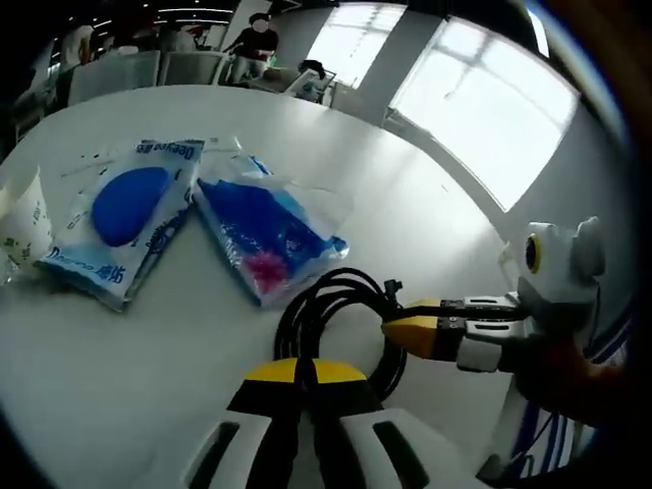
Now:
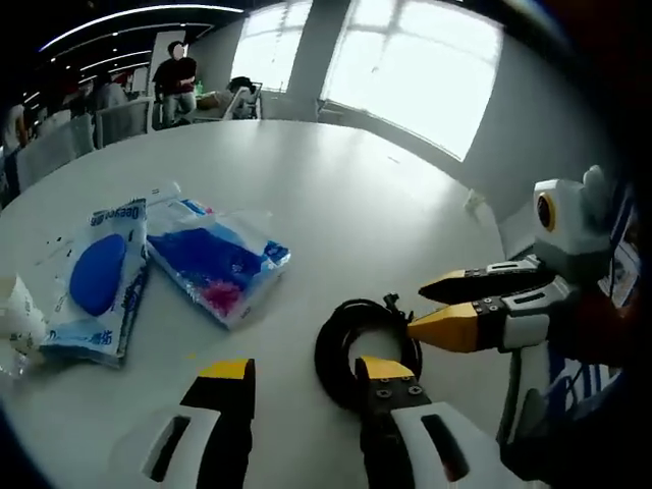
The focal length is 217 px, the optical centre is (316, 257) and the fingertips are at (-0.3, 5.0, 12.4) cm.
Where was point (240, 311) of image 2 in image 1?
[281, 291]
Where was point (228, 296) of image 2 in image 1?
[273, 272]
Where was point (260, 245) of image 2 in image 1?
[326, 229]
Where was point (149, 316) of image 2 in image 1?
[172, 264]
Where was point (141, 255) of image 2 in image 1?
[184, 197]
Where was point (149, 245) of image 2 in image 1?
[197, 189]
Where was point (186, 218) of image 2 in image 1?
[250, 174]
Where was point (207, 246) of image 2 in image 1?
[266, 210]
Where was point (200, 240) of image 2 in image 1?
[259, 202]
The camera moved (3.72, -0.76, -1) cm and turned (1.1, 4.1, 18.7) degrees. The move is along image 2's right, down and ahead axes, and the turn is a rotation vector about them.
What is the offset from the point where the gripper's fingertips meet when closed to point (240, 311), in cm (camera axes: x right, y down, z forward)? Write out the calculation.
Same point in image 1: (281, 291)
Lens distortion: too large to triangulate
Depth by eye ~ 18.0 cm
Right of the camera ~ -6.7 cm
Down from the camera ~ 4.8 cm
Offset = (right, down, depth) - fingertips = (-6.7, 4.8, 18.0) - (-0.3, 5.0, 12.4) = (-6.4, -0.2, 5.6) cm
Is that point where the fingertips would close? no
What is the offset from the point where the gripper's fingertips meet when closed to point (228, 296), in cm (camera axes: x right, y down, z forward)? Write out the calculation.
Same point in image 1: (273, 272)
Lens distortion: too large to triangulate
Depth by eye ~ 17.7 cm
Right of the camera ~ -7.7 cm
Down from the camera ~ 3.5 cm
Offset = (right, down, depth) - fingertips = (-7.7, 3.5, 17.7) - (-0.3, 5.0, 12.4) = (-7.4, -1.5, 5.3) cm
Is that point where the fingertips would close? no
